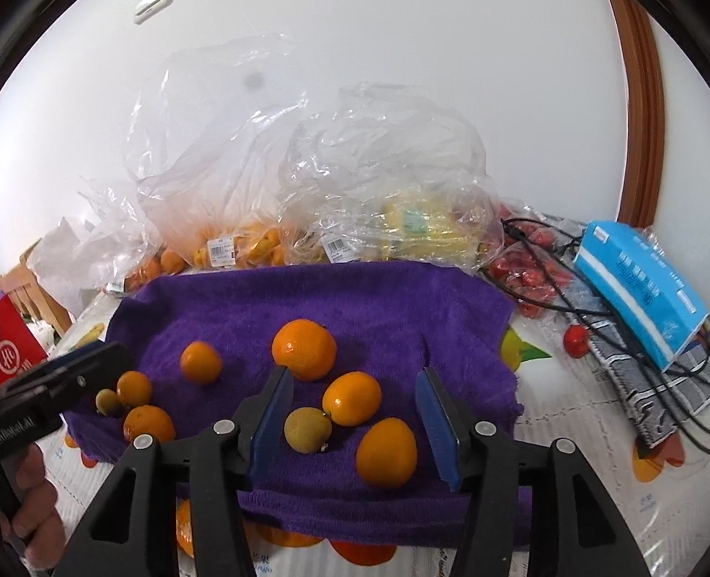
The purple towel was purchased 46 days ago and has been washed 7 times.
Report the depth value at the purple towel near [373, 300]. I need it in cm.
26.0
Compute the norm of the vector from the big orange near [304, 349] to the point at [201, 121]. I need it in cm.
40.4
Is the big orange near [304, 349] at a shallower depth than the small greenish-yellow fruit near [308, 430]?
no
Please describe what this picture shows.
The picture shows a gripper with two fingers in front of a purple towel bearing several orange and greenish-yellow fruits, with clear plastic bags of produce behind it and a blue box to the right.
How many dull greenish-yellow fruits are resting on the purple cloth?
Two fruits
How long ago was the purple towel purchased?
46 days ago
